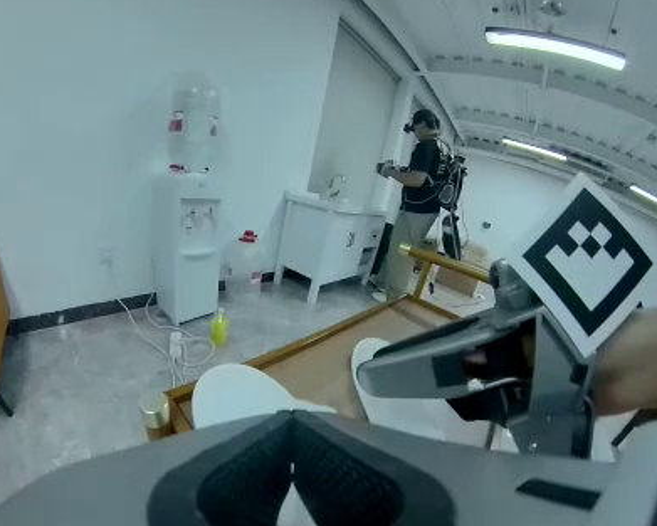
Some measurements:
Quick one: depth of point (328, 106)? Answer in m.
2.18 meters
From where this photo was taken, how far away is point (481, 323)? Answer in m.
0.16 meters
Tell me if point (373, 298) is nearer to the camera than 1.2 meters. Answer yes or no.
no
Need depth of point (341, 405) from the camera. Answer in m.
0.28 meters
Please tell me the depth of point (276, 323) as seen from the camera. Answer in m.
1.59 meters
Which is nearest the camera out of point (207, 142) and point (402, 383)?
point (402, 383)
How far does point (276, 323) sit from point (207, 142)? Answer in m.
1.16 meters
